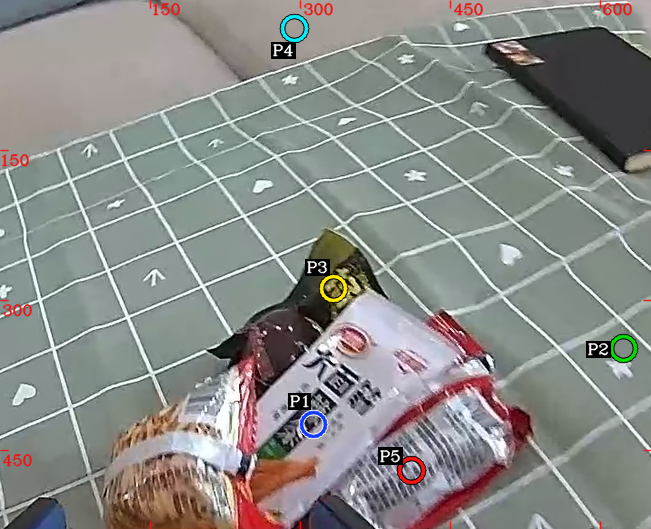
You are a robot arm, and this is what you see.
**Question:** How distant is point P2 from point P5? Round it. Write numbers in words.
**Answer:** fourteen centimetres

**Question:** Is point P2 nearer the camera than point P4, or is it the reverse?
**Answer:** point P2

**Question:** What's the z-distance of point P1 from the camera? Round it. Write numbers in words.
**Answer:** twenty-seven centimetres

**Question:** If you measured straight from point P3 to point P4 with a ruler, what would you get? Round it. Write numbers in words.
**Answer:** forty-three centimetres

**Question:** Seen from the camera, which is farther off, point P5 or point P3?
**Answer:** point P3

